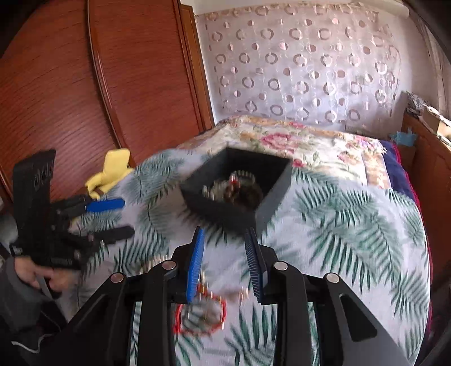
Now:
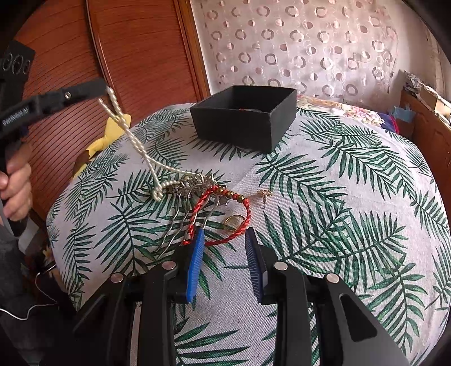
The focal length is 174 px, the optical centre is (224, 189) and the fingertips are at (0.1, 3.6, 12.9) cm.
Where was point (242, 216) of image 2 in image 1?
[219, 314]
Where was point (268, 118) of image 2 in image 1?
[254, 214]
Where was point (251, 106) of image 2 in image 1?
[246, 168]
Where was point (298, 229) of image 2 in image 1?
[266, 327]
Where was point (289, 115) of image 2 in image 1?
[282, 190]
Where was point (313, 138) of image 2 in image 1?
[304, 218]
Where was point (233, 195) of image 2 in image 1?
[212, 295]
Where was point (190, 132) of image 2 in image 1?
[181, 198]
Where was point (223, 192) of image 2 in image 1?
[204, 293]
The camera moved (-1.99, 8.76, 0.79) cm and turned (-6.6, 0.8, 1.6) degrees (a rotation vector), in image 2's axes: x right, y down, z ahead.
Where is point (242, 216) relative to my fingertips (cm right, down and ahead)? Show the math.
Match in image 1: (219, 314)
Lens distortion: too large to triangulate
Depth ≈ 15.9 cm
Right of the camera = (x - centre x) × depth / focal length = (242 - 224) × 15.9 / 174 = 1.6 cm
Down from the camera = (y - centre y) × depth / focal length = (216 - 189) × 15.9 / 174 = 2.5 cm
Offset = (right, down, depth) - fingertips = (1.6, 2.5, 15.9) - (0.1, 3.6, 12.9) = (1.5, -1.1, 3.0) cm
Between the fingers? no
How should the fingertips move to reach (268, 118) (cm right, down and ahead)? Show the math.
Match in image 1: (254, 214)
Lens distortion: too large to triangulate
Depth ≈ 17.8 cm
Right of the camera ≈ 4.9 cm
Down from the camera ≈ -8.0 cm
Offset = (right, down, depth) - fingertips = (4.9, -8.0, 17.8) - (0.1, 3.6, 12.9) = (4.8, -11.6, 4.9) cm
Between the fingers? no
